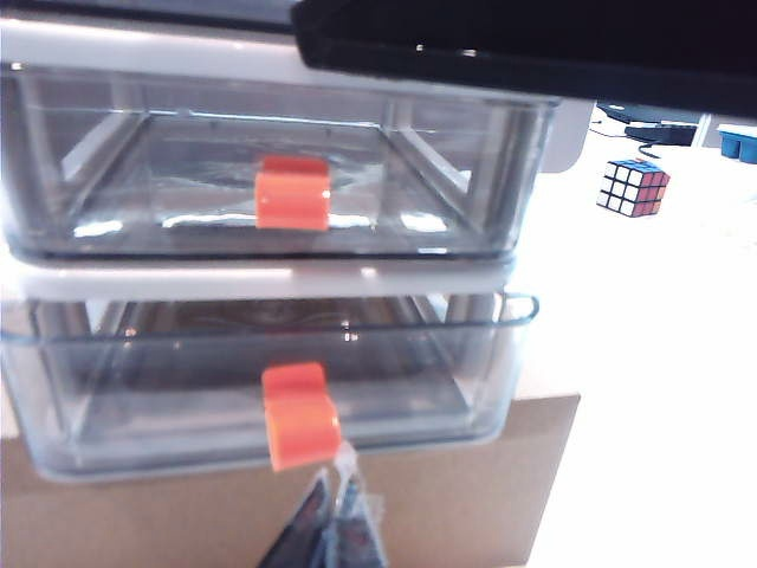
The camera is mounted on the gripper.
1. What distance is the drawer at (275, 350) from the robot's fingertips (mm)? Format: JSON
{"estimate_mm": 72}
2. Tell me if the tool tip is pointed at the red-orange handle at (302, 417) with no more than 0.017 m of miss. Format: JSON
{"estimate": false}
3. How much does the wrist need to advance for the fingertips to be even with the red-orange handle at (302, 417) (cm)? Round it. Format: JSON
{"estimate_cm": 5}
